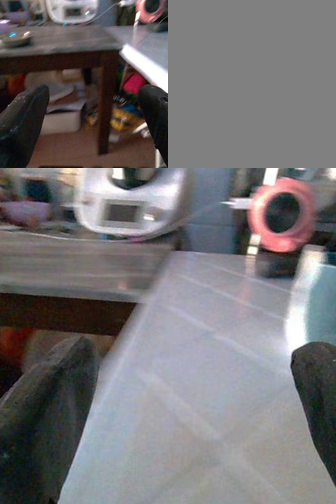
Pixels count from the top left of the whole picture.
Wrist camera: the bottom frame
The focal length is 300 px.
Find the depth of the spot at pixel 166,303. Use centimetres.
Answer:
Depth: 39.0 centimetres.
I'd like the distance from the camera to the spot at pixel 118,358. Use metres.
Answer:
0.261 metres from the camera.
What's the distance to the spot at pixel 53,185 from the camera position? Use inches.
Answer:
Around 38.2 inches.
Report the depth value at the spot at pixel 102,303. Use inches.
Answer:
Approximately 18.4 inches.
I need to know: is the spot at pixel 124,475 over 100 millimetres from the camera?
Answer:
Yes
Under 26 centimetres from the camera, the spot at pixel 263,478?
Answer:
Yes
